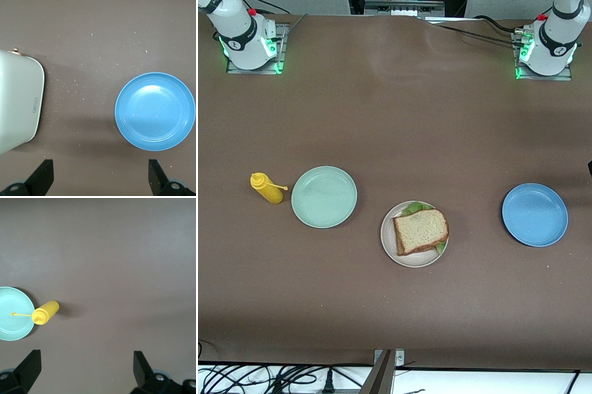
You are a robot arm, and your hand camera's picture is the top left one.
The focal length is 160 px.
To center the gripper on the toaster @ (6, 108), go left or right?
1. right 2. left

2. left

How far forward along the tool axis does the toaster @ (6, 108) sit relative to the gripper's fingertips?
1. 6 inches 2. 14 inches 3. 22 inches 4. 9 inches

1. 6 inches

